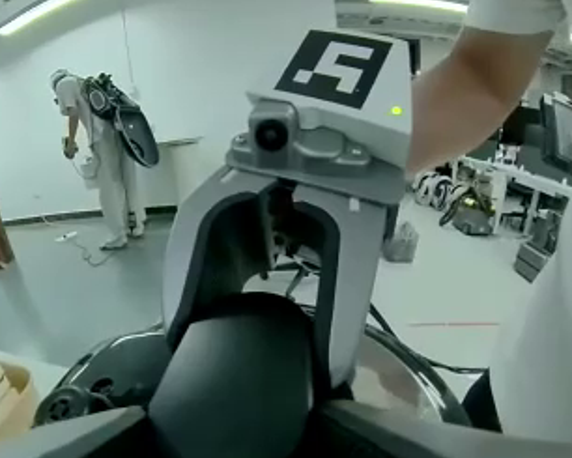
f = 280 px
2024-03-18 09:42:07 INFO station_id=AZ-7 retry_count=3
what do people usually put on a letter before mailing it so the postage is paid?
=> a stamp
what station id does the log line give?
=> AZ-7
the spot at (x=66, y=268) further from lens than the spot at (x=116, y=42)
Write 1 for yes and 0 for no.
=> 0
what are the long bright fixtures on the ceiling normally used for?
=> lighting the room
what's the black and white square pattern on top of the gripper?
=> a fiducial marker
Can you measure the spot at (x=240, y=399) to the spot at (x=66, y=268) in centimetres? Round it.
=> 234 centimetres
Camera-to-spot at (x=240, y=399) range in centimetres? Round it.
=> 9 centimetres
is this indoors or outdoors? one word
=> Indoors
